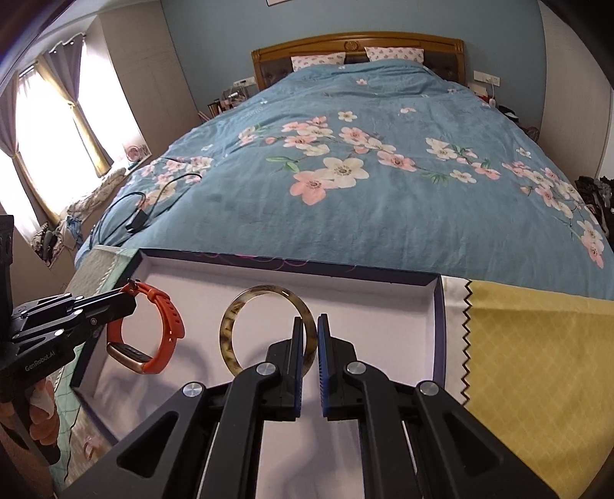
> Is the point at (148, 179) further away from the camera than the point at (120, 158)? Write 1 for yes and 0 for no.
0
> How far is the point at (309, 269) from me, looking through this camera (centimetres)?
16.8 centimeters
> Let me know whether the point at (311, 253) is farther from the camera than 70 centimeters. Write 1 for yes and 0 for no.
0
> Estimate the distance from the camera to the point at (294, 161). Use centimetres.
42.3 centimeters
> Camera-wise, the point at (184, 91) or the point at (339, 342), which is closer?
the point at (339, 342)
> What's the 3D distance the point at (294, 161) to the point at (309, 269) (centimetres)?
32.9 centimeters
